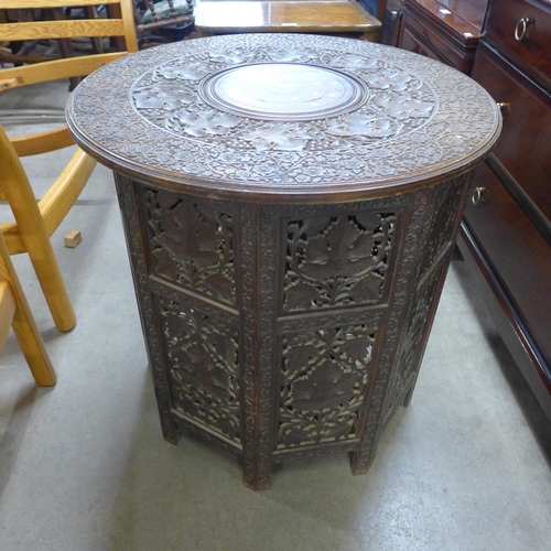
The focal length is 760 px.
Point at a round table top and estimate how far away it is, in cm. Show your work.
Position in the image: (282, 117)
Opposite edges: (67, 114), (500, 123)
Apparent span = sqrt((500 - 67)^2 + (123 - 114)^2) = 433 px
Actual span: about 62.3 cm
Depth = focal length * actual span / apparent span = 760 * 62.3 / 433 = 109.3 cm
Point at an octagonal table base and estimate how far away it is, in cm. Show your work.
Position in the image: (288, 313)
Opposite edges: (146, 333), (440, 290)
Apparent span = sqrt((440 - 146)^2 + (333 - 290)^2) = 297 px
Actual span: about 44.5 cm
Depth = focal length * actual span / apparent span = 760 * 44.5 / 297 = 113.9 cm
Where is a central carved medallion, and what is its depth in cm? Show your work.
Position in the image: (282, 92)
Opposite edges: (198, 89), (368, 94)
Apparent span = sqrt((368 - 198)^2 + (94 - 89)^2) = 170 px
Actual span: about 26.3 cm
Depth = focal length * actual span / apparent span = 760 * 26.3 / 170 = 117.6 cm
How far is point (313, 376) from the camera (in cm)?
121.2
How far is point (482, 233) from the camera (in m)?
1.618
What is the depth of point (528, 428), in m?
1.470
